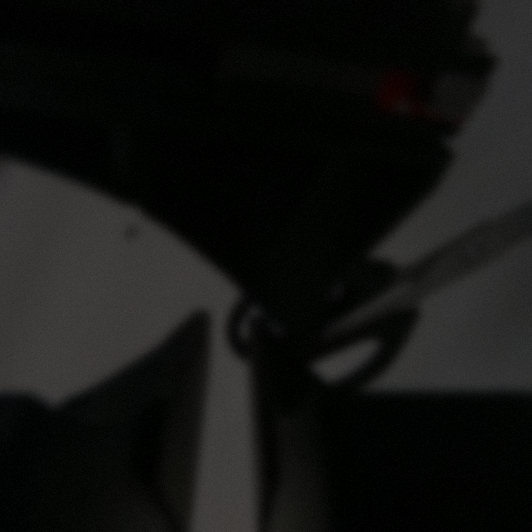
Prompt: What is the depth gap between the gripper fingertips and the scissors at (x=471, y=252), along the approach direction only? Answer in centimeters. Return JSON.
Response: {"value_cm": 1.2}

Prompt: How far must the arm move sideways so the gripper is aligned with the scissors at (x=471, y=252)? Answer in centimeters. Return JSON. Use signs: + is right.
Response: {"right_cm": 7.9}

